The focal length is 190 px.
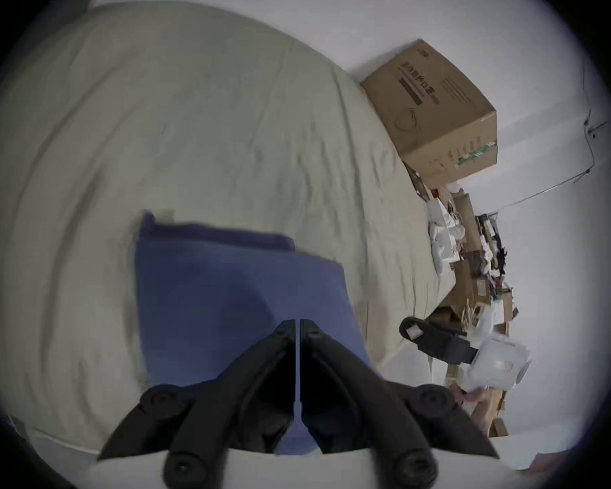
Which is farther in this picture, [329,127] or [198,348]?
[329,127]

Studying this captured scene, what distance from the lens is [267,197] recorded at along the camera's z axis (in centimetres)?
20.7

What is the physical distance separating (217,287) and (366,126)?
61.2cm

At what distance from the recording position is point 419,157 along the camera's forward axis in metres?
0.709

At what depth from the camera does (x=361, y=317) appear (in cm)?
25.7

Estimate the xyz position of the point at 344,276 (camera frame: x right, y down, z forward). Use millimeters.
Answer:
(52, 43, 253)

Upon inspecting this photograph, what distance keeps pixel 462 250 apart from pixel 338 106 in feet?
4.961

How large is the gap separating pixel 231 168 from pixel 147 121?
0.115 m

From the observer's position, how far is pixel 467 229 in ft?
4.238

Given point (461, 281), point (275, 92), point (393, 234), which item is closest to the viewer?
point (275, 92)

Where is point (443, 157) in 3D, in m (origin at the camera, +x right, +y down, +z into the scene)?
(0.642, -0.397, 0.692)

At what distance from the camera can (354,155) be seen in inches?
15.00

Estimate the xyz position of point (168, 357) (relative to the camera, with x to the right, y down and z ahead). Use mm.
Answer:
(-101, 86, 104)

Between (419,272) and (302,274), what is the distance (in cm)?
41.1

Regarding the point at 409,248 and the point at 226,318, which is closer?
the point at 226,318

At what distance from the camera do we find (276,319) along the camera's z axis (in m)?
0.168

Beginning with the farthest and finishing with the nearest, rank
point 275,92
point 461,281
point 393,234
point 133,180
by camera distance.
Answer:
1. point 461,281
2. point 393,234
3. point 275,92
4. point 133,180

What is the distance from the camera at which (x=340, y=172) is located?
1.043 ft

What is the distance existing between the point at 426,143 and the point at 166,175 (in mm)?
862

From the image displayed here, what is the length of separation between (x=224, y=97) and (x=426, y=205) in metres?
0.868

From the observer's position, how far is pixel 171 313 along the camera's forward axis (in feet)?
0.381

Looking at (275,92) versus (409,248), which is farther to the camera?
(409,248)

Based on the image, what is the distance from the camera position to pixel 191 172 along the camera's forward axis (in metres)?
0.156
